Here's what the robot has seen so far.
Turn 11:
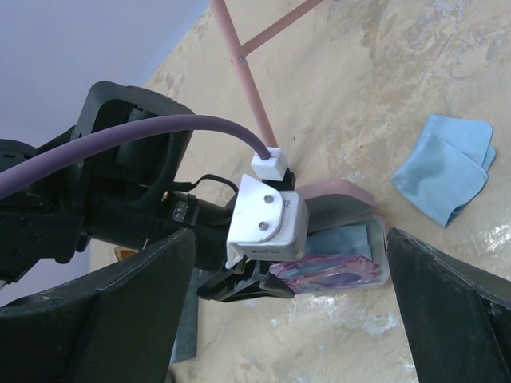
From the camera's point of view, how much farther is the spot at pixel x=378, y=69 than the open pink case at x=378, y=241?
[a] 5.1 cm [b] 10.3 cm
[a]

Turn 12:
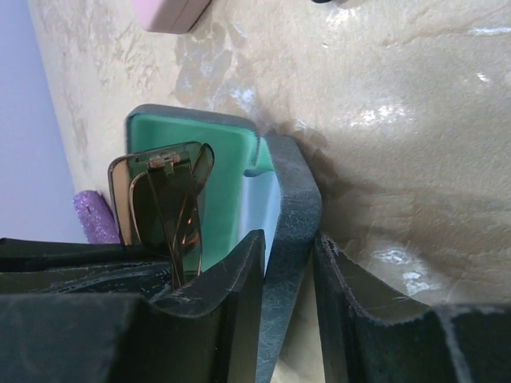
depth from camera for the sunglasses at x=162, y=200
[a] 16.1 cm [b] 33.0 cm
[a]

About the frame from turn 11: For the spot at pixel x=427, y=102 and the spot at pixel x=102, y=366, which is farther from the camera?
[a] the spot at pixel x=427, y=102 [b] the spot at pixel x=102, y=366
[a]

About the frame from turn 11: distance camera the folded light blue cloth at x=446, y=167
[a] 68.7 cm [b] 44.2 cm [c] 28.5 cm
[c]

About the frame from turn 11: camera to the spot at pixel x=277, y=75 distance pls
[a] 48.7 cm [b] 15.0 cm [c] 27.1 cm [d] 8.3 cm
[a]

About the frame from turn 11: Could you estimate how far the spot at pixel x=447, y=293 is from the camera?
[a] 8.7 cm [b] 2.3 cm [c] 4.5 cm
[a]

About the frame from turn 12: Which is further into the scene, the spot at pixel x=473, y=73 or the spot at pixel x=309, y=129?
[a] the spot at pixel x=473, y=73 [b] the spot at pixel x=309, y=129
[b]

